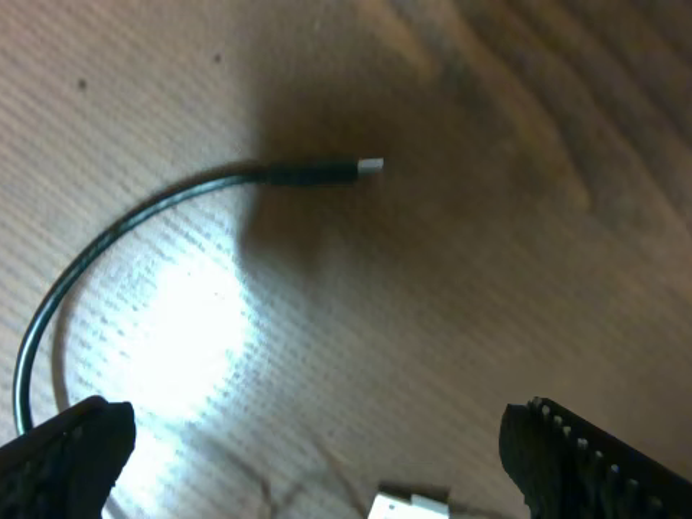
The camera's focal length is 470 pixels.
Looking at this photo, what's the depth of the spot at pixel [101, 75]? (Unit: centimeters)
Roughly 12.9 cm.
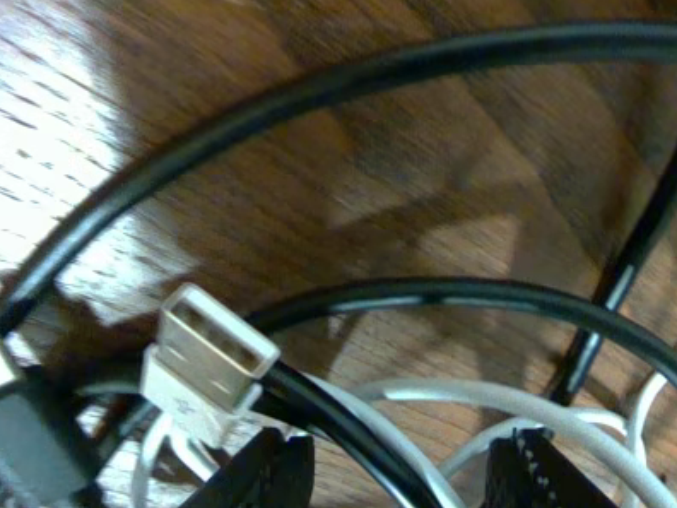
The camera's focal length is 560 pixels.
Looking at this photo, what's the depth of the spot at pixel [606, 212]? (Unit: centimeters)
Roughly 9.2 cm.
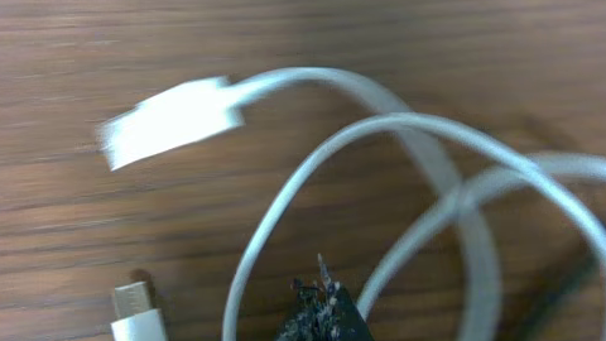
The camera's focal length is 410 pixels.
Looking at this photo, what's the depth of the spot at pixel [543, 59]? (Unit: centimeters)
Roughly 13.2 cm.
